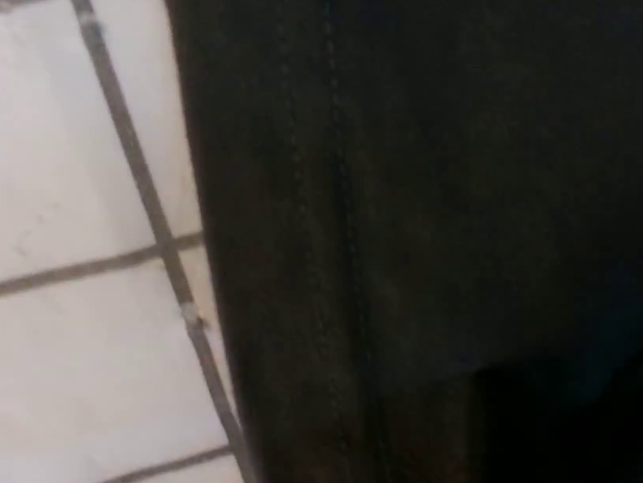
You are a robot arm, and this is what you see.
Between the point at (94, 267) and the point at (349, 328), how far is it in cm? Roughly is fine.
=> 4 cm
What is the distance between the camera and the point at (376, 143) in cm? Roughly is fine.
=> 10 cm
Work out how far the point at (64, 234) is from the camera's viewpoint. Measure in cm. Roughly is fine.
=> 11 cm
